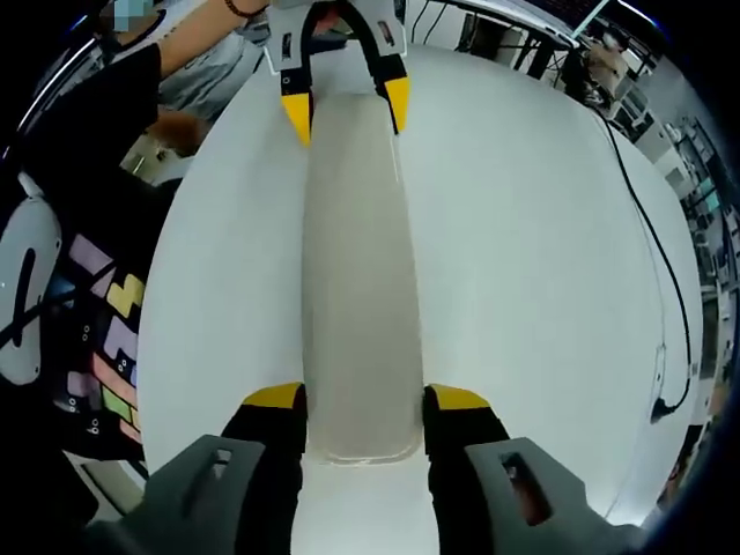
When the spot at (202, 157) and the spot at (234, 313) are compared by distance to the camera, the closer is the spot at (234, 313).
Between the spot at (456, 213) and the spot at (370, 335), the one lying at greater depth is the spot at (456, 213).
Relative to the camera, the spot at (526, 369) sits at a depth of 13.1 centimeters.
